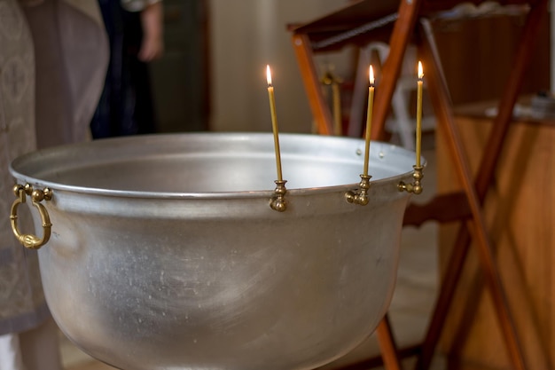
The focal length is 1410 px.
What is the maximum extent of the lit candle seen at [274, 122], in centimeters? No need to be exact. 17 cm
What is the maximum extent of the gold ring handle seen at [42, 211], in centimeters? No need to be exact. 10 cm
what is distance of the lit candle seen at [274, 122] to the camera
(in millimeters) 2103 mm
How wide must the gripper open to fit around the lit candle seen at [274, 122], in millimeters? 8 mm
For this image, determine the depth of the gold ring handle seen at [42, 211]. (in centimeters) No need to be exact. 223 cm
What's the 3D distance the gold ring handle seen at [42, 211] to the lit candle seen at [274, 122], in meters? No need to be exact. 0.41 m
